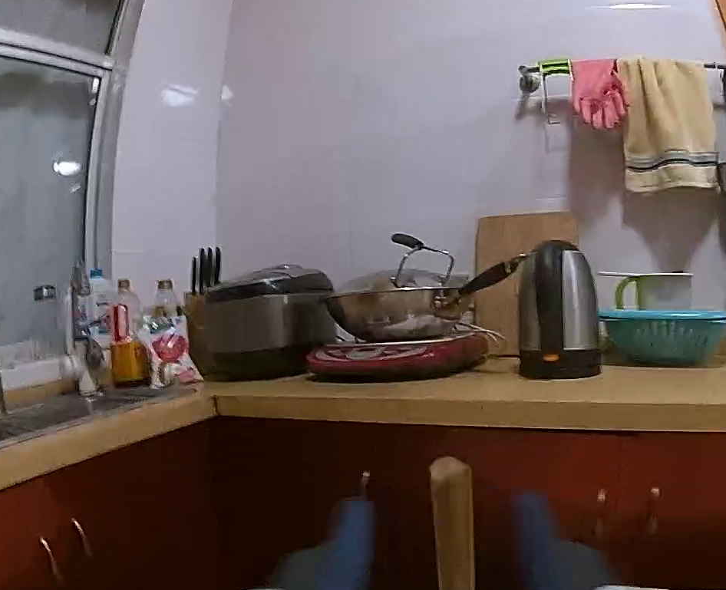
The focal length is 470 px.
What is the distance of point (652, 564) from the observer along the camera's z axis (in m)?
0.48

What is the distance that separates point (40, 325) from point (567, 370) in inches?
52.32

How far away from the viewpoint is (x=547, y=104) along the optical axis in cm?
109.9

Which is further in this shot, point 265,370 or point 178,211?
point 178,211

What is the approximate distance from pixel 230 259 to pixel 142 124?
58.5cm

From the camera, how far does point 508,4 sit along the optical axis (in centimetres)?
116.4

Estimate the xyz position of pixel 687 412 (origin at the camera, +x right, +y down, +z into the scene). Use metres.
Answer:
(0.399, 0.131, 0.468)

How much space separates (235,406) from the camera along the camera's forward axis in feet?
2.74

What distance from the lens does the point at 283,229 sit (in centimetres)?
150.1

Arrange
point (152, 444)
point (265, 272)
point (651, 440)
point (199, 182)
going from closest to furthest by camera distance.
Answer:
point (651, 440) < point (152, 444) < point (265, 272) < point (199, 182)

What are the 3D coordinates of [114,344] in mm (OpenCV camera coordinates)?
(-640, 93, 1084)

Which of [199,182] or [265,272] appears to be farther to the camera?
[199,182]

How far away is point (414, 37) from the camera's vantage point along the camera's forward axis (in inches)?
51.43

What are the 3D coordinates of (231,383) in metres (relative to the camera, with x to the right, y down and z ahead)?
(-0.296, 0.186, 1.007)

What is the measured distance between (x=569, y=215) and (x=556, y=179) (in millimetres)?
104

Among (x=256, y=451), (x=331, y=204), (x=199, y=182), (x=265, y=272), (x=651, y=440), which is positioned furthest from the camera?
(x=199, y=182)

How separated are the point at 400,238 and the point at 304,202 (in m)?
0.60

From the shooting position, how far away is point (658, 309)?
2.645 feet

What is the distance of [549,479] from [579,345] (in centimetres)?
24.4

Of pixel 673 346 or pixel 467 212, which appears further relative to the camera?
pixel 467 212

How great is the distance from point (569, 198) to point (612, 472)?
76.4 cm

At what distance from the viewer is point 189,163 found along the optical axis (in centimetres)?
156.0

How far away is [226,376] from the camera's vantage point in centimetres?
105.5
